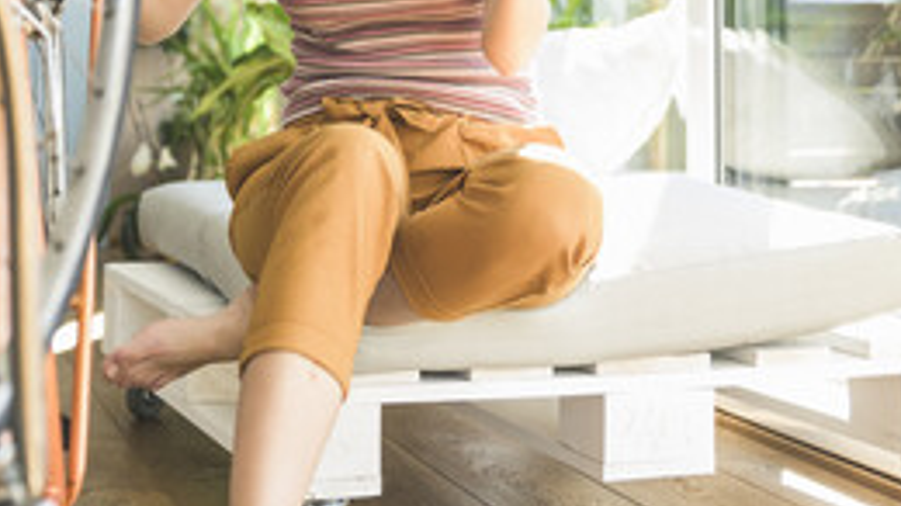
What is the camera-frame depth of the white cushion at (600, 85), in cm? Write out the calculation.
Edge pixels: (681, 0), (589, 171)
Real size across the line of sight ~ 30.9 cm
Size in pixels = sqrt((681 - 589)**2 + (171 - 0)**2) = 194 px
Focal length ~ 1840 px
Distance = focal length * real size / size in pixels = 1840 * 30.9 / 194 = 293.1 cm
